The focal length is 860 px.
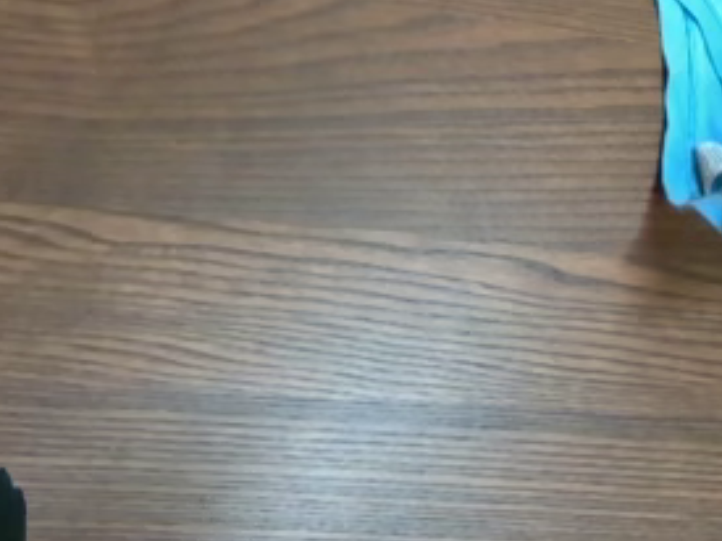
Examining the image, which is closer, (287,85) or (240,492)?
(240,492)

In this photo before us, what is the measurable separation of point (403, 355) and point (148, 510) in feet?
0.37

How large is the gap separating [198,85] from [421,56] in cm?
10.5

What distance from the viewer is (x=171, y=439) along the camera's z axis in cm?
33.3

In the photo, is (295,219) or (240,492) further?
(295,219)

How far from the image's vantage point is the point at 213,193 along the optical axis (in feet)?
1.20

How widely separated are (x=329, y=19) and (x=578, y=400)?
209 millimetres

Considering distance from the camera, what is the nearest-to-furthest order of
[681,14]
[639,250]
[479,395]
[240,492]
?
1. [240,492]
2. [479,395]
3. [639,250]
4. [681,14]

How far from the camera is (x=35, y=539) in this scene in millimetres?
316

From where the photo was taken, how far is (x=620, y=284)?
38.5 centimetres

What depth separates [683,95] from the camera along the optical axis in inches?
16.63

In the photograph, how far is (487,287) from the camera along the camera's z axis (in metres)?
0.37

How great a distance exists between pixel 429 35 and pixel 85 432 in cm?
23.3

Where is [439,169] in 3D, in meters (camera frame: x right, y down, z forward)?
(0.036, -0.046, 0.387)

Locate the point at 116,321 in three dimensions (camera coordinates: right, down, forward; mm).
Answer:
(-94, 19, 343)

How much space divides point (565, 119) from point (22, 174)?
0.24 metres

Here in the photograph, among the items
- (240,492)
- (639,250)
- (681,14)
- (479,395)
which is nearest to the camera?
(240,492)

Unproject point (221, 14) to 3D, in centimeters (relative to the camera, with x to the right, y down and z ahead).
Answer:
(-6.3, -11.8, 39.1)

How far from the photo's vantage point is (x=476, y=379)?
0.36m

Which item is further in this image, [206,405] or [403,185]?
[403,185]

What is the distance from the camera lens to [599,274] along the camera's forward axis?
384 millimetres

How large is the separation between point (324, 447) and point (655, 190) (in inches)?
7.87

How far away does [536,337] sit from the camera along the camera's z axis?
370mm
